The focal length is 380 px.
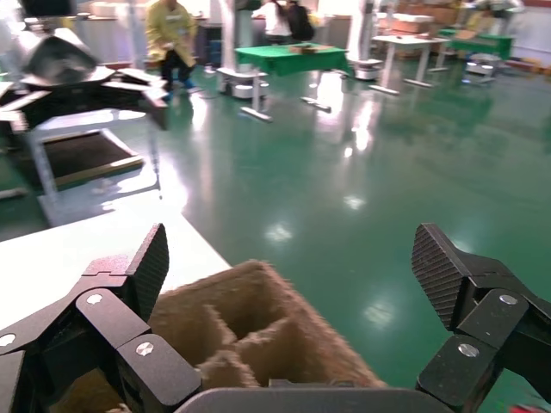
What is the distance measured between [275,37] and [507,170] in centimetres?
472.4

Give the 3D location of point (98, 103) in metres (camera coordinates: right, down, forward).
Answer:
(-0.174, -0.101, 0.363)

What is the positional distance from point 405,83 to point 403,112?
5.045 ft

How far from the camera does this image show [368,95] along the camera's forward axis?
16.573ft

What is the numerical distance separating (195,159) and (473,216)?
7.079 ft

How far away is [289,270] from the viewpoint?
201.2 centimetres

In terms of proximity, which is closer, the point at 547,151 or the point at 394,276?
the point at 394,276

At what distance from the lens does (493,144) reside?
3834 millimetres

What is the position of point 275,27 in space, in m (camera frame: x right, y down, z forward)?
(-0.012, -3.140, 6.580)

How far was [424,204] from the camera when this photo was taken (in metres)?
2.705

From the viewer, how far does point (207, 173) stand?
292.8 cm

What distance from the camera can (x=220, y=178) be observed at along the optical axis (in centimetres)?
286.5

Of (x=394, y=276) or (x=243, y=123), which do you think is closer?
(x=394, y=276)

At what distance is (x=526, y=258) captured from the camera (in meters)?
2.280

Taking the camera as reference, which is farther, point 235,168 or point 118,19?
point 118,19

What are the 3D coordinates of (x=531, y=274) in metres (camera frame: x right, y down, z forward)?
(1.458, 0.385, 2.156)

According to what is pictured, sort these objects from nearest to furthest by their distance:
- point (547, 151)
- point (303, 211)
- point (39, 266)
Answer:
point (39, 266)
point (303, 211)
point (547, 151)

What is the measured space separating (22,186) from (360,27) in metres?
5.362

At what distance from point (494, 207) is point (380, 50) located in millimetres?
4533

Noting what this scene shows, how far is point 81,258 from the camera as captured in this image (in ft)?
3.065

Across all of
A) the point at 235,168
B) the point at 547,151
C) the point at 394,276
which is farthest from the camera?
the point at 547,151

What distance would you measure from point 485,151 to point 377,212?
72.20 inches

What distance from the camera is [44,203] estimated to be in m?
1.975
